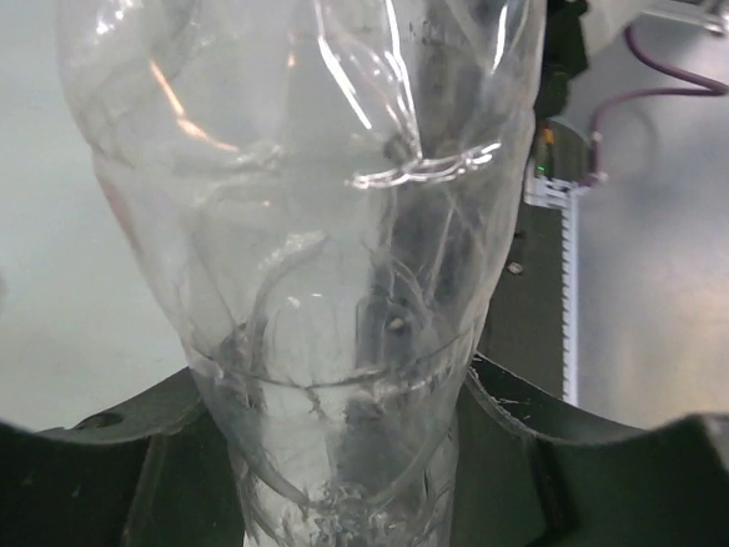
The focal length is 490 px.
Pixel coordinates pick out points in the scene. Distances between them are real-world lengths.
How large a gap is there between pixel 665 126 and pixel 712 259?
15.2cm

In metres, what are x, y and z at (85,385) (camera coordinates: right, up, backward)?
(-0.190, -0.076, -0.326)

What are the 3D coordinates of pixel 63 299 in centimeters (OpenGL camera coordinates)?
(-22.1, -1.9, -35.1)

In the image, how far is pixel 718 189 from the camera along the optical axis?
1.516ft

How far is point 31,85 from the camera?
0.44 metres

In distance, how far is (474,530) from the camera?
9.3cm

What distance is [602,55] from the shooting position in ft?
1.75

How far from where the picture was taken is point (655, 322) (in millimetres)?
389

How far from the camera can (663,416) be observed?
355 mm

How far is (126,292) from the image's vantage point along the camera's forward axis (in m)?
0.36

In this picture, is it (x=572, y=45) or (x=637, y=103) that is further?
(x=637, y=103)

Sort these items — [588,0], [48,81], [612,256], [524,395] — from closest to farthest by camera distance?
[524,395] < [588,0] < [612,256] < [48,81]

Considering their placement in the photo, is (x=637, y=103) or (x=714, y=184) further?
(x=637, y=103)

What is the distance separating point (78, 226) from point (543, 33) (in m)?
0.37

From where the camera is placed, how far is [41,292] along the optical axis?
13.81 inches

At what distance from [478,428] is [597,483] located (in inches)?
1.55

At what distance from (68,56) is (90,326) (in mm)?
283

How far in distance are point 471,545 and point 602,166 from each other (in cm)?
44.2

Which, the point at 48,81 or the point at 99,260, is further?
the point at 48,81

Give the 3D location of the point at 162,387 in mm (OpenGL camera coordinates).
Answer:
(-39, -22, -93)

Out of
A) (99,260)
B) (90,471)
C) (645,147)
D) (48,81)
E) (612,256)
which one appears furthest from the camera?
(645,147)

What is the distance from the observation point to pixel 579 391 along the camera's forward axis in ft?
1.17

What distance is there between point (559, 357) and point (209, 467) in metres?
0.33
